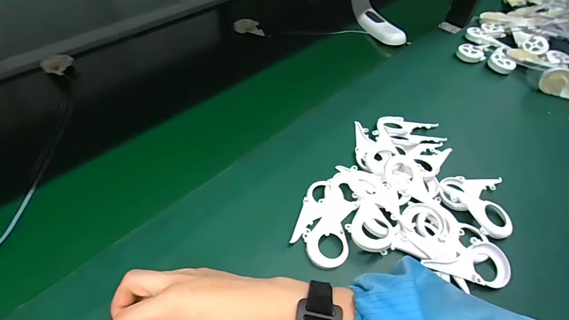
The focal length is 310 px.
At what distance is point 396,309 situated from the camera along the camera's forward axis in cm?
23.9

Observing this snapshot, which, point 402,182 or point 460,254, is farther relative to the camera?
point 402,182

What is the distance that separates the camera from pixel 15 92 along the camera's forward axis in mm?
1182

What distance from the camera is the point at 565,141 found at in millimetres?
519

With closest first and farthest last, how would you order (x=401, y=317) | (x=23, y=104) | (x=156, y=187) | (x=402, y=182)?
(x=401, y=317)
(x=402, y=182)
(x=156, y=187)
(x=23, y=104)

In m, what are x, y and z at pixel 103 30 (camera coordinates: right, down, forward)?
(-0.356, -0.255, 0.594)

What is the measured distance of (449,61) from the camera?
24.50 inches

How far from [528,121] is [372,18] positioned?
1.194 ft

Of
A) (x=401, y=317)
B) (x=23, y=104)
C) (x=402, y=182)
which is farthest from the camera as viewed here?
(x=23, y=104)

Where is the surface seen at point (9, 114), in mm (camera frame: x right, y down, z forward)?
(-1141, -190, 1261)

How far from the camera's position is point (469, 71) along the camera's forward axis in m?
0.611

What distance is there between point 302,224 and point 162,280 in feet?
0.513

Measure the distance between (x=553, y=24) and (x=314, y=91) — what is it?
1.765 feet

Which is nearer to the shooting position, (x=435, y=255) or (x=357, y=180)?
(x=435, y=255)

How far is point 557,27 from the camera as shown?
632 mm

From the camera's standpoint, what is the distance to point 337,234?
35.2 cm

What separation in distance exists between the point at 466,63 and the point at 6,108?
5.338 ft

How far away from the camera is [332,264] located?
32.9cm

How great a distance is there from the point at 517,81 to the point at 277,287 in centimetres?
57.4

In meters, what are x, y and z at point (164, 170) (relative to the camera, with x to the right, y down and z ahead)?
(-0.188, 0.016, 0.483)

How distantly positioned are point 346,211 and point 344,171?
5.8 centimetres

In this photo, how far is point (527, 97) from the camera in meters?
0.544

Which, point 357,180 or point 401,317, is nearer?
point 401,317
